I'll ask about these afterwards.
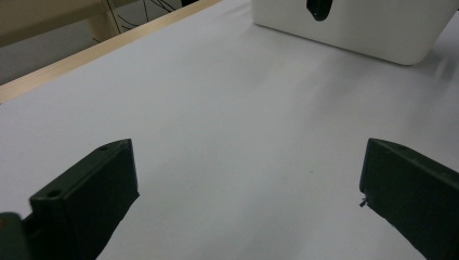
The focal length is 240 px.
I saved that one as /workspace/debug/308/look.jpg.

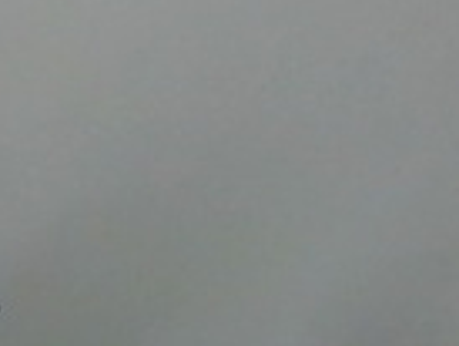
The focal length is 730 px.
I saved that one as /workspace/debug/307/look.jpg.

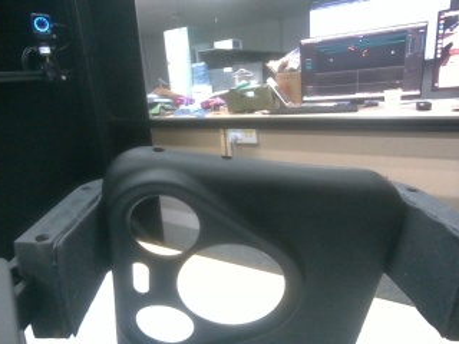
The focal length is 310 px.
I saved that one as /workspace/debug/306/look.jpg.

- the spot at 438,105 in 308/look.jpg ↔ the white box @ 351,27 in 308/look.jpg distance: 14 cm.
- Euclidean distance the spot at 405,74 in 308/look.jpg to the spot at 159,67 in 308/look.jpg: 33 cm.
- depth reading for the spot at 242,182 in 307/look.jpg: 23 cm.
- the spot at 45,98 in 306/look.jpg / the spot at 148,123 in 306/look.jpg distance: 46 cm.
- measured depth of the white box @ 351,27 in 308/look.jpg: 32 cm.
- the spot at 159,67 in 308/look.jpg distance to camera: 34 cm.
